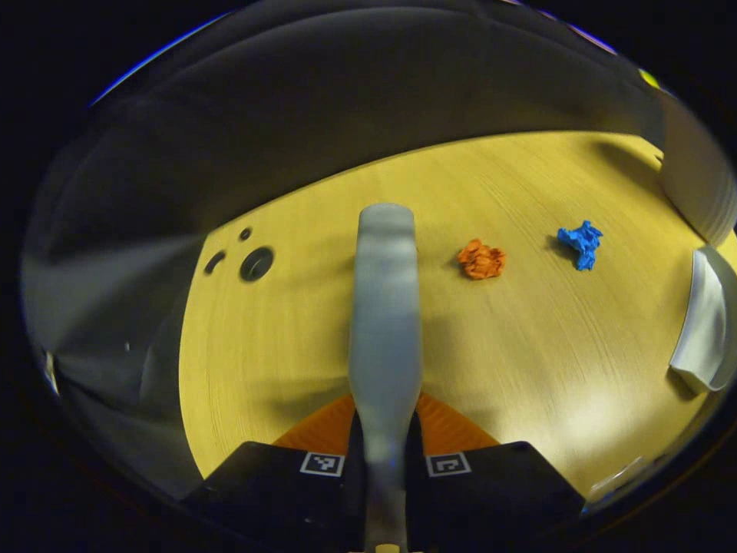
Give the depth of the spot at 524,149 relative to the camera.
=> 10.4 inches
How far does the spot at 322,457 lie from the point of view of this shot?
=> 2.5 inches
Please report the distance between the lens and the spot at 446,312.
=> 7.1 inches
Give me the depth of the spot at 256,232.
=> 12.5 inches
